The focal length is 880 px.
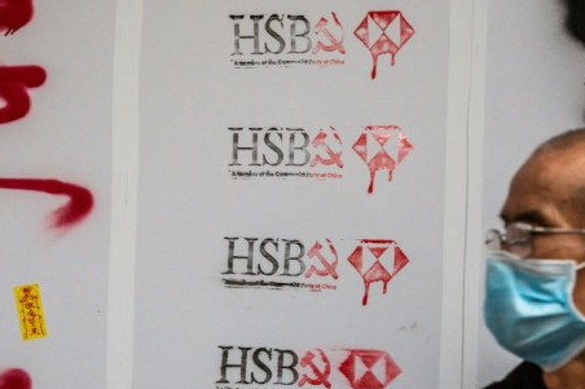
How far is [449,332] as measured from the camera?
2266 mm

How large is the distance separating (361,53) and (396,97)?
0.48 ft

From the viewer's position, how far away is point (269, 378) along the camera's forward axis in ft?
7.59

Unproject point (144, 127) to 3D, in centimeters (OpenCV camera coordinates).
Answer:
(-40, -18, 237)

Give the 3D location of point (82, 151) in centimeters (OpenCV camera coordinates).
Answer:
(-57, -12, 239)

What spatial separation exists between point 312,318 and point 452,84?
2.33ft

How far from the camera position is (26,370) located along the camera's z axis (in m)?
2.39

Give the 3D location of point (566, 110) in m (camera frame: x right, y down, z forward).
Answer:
(0.70, -0.21, 2.26)

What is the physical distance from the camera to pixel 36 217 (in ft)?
7.87

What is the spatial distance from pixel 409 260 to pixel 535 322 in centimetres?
61

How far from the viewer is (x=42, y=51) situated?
2.42m

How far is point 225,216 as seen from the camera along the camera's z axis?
2341 mm

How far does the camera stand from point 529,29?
7.46 feet

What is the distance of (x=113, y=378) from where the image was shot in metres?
2.35

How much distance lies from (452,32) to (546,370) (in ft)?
3.10

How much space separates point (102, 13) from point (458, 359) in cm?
132

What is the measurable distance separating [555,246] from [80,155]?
4.29ft

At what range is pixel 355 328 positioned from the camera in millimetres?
2294
